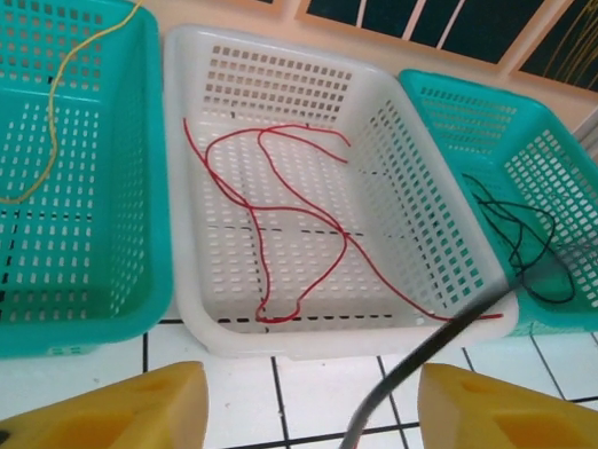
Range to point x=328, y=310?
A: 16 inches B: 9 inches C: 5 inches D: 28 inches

A

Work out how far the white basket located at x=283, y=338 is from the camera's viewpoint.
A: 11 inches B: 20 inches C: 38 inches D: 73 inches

A

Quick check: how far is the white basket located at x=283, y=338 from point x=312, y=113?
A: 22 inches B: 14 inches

B

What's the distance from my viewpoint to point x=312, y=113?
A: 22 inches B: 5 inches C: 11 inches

A

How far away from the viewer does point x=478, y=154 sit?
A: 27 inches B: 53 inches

A

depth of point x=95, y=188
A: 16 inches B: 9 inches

A

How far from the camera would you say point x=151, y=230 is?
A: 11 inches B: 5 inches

A

